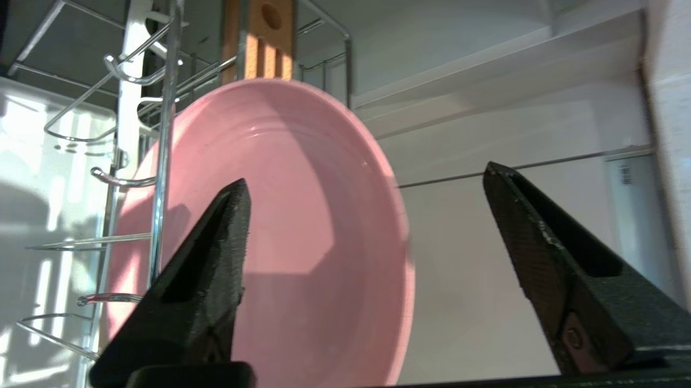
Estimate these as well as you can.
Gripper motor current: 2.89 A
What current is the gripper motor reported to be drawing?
The gripper motor is drawing 2.89 A.

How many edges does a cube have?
A cube has 12 edges.

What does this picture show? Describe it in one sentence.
A gripper's two black fingers reach toward a round pink plate standing by a metal wire rack, with a slotted wooden piece behind it and pale surfaces around.

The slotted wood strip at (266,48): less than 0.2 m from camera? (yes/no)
No

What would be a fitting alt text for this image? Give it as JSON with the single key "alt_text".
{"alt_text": "Black gripper fingers on either side of the edge of a pink plate in a wire rack"}

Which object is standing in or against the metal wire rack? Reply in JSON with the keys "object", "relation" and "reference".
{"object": "pink plate", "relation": "against", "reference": "metal wire rack"}

